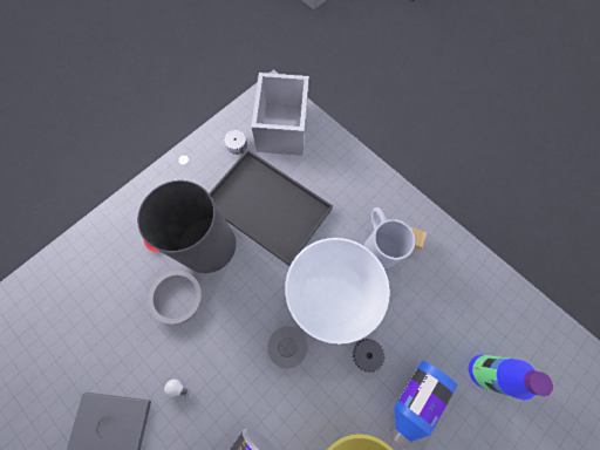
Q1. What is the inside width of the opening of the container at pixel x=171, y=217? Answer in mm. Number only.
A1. 105

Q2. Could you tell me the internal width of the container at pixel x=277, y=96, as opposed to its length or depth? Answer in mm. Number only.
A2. 82

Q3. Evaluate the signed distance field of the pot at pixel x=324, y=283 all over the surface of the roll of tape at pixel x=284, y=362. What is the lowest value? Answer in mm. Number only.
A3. 15

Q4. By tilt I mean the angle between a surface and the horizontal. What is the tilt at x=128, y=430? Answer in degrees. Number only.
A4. 0

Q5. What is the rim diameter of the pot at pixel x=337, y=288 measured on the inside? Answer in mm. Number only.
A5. 164

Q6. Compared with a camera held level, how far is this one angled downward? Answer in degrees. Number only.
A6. 72

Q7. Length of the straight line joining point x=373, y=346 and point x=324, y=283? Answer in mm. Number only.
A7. 137

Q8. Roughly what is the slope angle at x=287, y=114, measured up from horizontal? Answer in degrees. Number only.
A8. 0

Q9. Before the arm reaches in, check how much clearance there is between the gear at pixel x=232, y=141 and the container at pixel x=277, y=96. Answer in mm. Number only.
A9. 21

